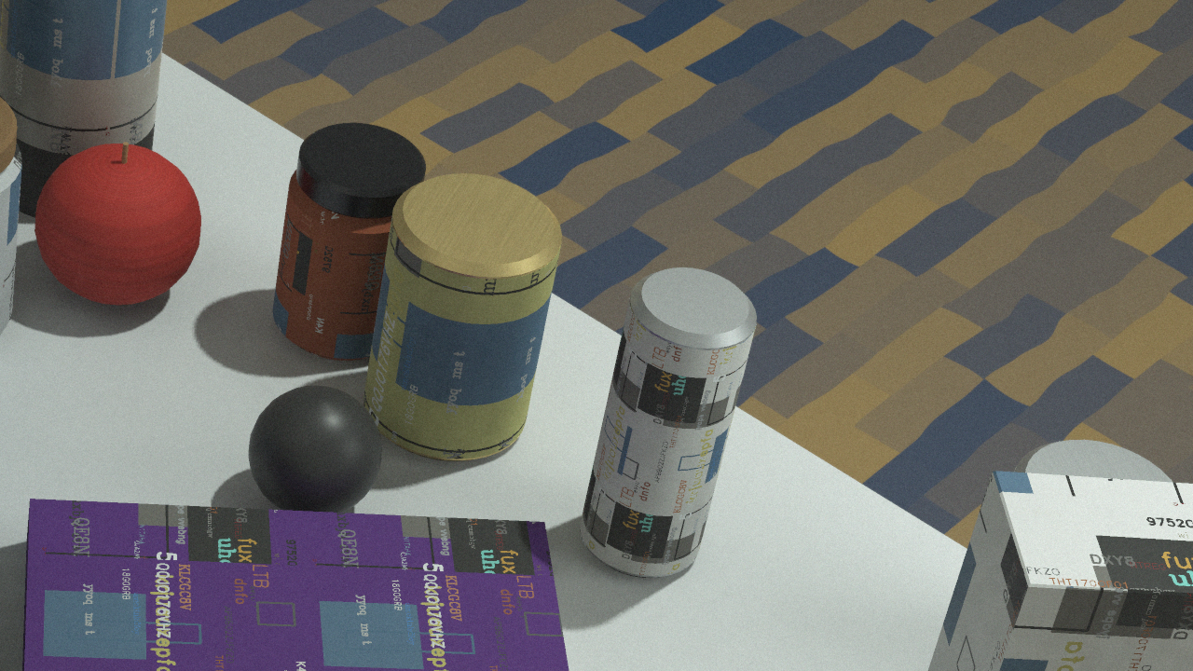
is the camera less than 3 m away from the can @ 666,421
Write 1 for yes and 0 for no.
1
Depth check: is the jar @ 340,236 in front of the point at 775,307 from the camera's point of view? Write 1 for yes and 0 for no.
1
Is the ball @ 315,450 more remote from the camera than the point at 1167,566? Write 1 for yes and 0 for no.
1
